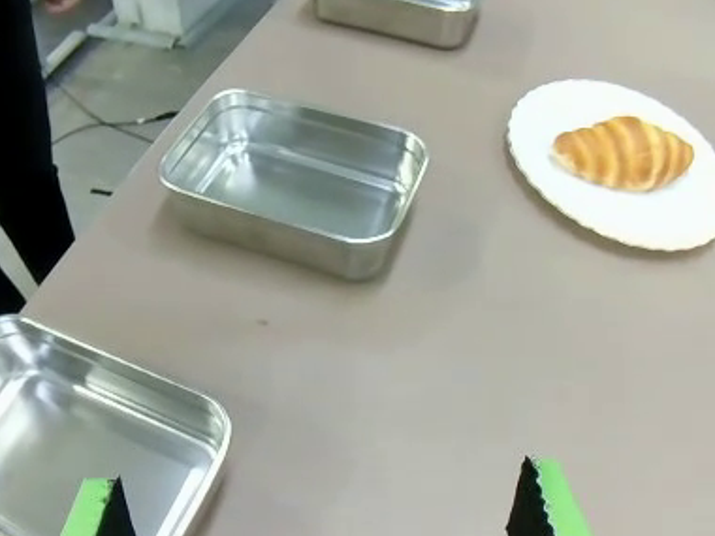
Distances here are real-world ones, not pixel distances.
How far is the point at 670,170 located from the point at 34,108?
945 mm

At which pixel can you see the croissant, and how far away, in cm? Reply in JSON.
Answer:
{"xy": [623, 151], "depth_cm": 56.8}

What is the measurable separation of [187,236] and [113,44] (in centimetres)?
205.5

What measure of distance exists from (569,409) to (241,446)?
0.725 ft

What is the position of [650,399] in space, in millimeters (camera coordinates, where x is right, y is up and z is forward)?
(212, -91, 455)

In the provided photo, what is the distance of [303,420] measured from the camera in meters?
0.428

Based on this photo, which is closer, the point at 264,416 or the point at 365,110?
the point at 264,416

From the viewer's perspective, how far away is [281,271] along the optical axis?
503 millimetres

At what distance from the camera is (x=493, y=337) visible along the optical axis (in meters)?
0.479

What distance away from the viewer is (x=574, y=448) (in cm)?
42.9

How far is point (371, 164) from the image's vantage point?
55.9 centimetres

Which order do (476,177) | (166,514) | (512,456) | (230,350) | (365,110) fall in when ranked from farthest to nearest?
(365,110), (476,177), (230,350), (512,456), (166,514)

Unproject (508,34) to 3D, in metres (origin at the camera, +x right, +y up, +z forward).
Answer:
(0.176, 0.264, 0.737)

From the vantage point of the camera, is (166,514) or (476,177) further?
(476,177)

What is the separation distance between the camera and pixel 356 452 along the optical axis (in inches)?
16.44

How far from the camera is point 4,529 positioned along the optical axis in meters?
0.355

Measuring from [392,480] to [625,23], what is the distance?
2.181 ft

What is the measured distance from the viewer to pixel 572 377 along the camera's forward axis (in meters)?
0.463
